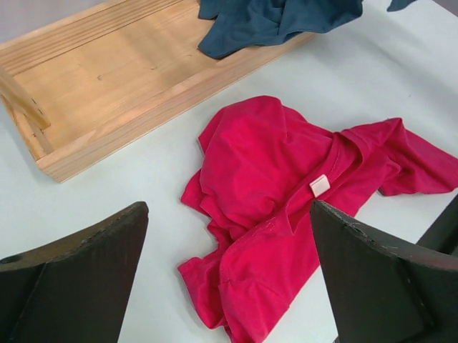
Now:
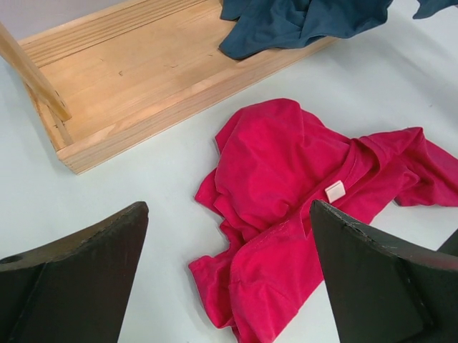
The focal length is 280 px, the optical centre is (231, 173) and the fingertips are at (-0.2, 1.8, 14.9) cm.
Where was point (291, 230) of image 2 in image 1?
[278, 226]
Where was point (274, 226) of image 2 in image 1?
[261, 223]
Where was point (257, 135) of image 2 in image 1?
[239, 134]
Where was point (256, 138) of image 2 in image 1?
[239, 137]
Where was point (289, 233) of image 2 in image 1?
[276, 229]
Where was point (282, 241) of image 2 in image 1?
[269, 238]
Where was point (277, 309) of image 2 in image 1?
[268, 305]
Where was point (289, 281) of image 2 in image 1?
[279, 278]
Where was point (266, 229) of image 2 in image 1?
[253, 227]
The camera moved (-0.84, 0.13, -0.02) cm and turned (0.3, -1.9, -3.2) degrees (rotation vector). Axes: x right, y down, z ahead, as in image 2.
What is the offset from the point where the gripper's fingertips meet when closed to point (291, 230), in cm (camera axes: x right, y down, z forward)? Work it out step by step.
In image 1: (278, 226)
Lens distortion: small
With the camera's turn undone = (278, 226) rotated by (-0.3, 1.9, 3.2) degrees = (285, 231)
Disparity in x = 285 - 291 = -6 px, too small to triangulate
Depth by eye: about 33.5 cm
Right of the camera = (x - centre x) * depth / focal length = (291 - 231) * 33.5 / 280 = 7.2 cm
Down from the camera = (y - centre y) * depth / focal length = (230 - 173) * 33.5 / 280 = 6.8 cm
From the fingertips = (right, down, depth) - fingertips = (7.2, 6.8, 33.5) - (-0.2, 1.8, 14.9) = (7.4, 5.0, 18.6) cm
Between the fingers? no
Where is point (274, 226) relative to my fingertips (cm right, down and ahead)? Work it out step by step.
In image 1: (261, 223)
Lens distortion: small
With the camera's turn undone = (261, 223) rotated by (-0.3, 1.9, 3.2) degrees = (268, 227)
Disparity in x = 268 - 274 = -6 px, too small to triangulate
Depth by eye: about 34.9 cm
Right of the camera = (x - centre x) * depth / focal length = (274 - 231) * 34.9 / 280 = 5.4 cm
Down from the camera = (y - centre y) * depth / focal length = (226 - 173) * 34.9 / 280 = 6.6 cm
From the fingertips = (right, down, depth) - fingertips = (5.4, 6.6, 34.9) - (-0.2, 1.8, 14.9) = (5.6, 4.8, 20.0) cm
Between the fingers? no
